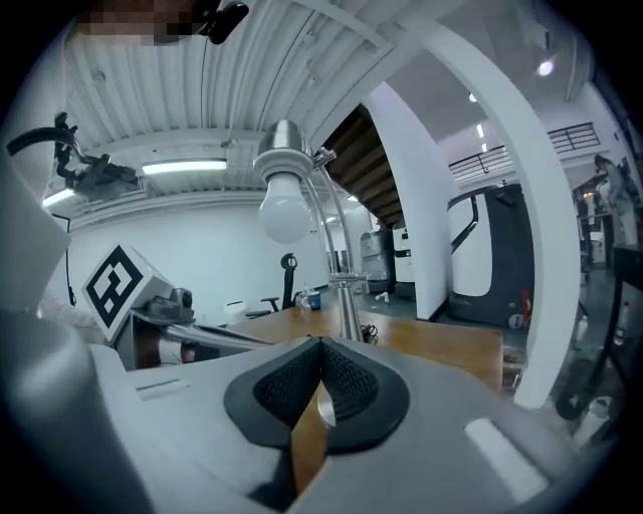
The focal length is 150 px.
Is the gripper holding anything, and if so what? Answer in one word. Nothing
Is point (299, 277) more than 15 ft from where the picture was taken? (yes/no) no
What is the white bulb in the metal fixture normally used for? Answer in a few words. Giving light
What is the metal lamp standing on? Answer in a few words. A brown wooden table
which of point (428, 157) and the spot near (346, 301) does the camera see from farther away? point (428, 157)
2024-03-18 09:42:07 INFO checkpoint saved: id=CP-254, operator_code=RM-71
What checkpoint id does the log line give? The checkpoint id in the log line is CP-254.
